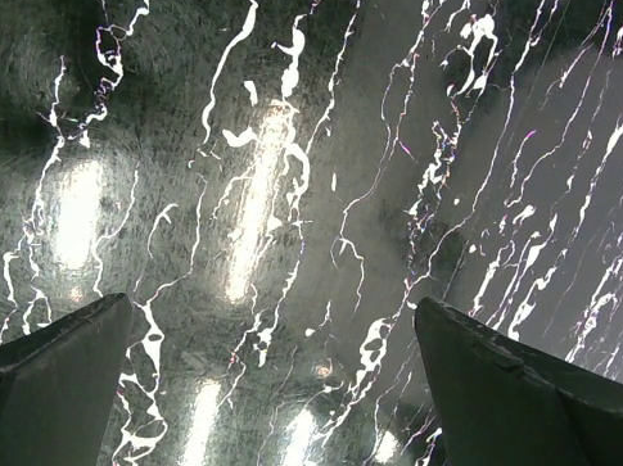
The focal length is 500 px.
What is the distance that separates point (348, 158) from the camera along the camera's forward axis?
0.870 ft

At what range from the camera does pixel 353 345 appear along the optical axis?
33.2 cm

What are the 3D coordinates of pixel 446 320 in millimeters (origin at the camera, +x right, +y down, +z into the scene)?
(34, 22, 129)

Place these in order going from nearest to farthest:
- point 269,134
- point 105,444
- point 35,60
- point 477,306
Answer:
point 35,60, point 269,134, point 105,444, point 477,306

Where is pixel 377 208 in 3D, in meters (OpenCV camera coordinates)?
(0.037, -0.014, 0.291)

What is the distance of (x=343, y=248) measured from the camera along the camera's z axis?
11.41 inches

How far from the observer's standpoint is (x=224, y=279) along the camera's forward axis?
0.252 metres

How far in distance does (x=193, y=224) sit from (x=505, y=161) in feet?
0.710

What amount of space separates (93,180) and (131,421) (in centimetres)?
13.6

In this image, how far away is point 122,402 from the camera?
24.9 cm

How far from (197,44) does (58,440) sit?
0.509 ft

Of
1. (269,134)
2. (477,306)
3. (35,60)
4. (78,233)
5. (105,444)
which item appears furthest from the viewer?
(477,306)

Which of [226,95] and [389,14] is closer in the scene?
[226,95]

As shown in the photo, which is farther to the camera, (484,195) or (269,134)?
(484,195)

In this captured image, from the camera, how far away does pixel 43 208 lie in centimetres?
19.0

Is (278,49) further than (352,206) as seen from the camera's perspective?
No

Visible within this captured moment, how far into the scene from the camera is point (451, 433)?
123 millimetres

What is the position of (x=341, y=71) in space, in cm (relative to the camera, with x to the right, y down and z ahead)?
(1.4, -7.7, 24.1)

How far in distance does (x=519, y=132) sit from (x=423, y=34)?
115mm

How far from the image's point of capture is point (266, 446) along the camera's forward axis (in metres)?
0.327

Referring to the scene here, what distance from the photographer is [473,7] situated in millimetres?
269

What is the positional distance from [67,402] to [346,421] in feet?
0.959

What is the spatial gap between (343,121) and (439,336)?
147 millimetres
